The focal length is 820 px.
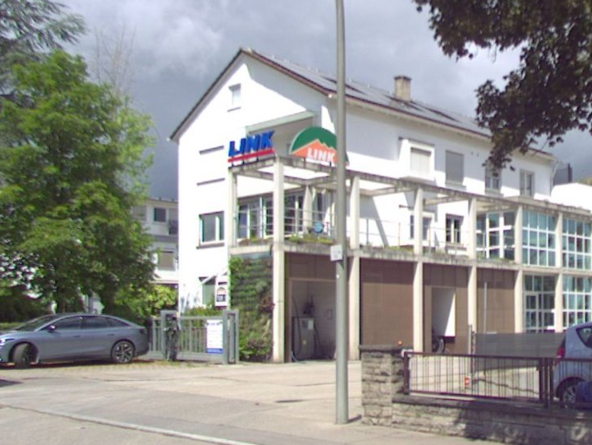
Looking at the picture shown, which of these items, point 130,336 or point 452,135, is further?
point 452,135

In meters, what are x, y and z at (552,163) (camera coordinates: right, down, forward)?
(13.35, -3.07, 41.43)

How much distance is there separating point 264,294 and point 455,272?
31.0ft

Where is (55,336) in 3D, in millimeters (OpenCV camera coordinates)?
(-6764, 3218, 24786)

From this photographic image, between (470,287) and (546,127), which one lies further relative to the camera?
(470,287)

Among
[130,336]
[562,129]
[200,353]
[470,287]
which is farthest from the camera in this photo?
[470,287]

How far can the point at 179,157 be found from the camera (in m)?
39.5

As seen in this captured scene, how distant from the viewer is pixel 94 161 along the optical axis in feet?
94.9

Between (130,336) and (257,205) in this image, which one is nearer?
(130,336)

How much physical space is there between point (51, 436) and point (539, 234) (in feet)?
95.2

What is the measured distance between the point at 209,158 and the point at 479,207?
1227 centimetres

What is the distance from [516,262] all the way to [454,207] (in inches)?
187

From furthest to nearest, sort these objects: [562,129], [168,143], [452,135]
[168,143] → [452,135] → [562,129]

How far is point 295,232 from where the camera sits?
31980mm

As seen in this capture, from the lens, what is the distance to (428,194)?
103ft

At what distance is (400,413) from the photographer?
1083cm

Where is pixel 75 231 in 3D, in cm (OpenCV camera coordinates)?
(-684, 34, 2766)

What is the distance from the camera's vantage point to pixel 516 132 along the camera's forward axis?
34.8 ft

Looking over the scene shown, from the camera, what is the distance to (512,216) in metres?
35.2

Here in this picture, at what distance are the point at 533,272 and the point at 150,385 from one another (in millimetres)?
20998

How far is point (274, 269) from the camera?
86.4ft

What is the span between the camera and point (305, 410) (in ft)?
45.8

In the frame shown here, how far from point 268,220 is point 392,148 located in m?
7.64
